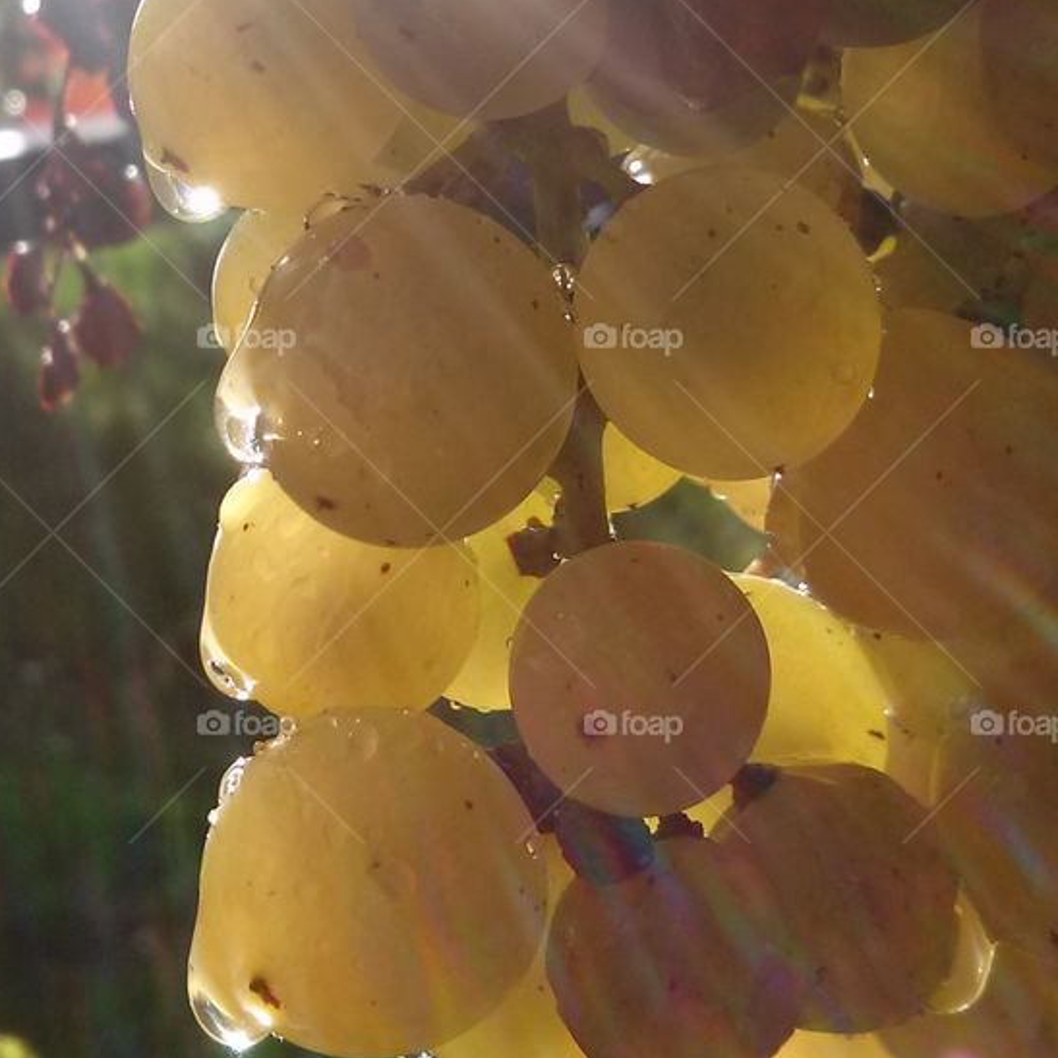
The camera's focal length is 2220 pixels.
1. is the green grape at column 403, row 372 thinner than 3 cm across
yes
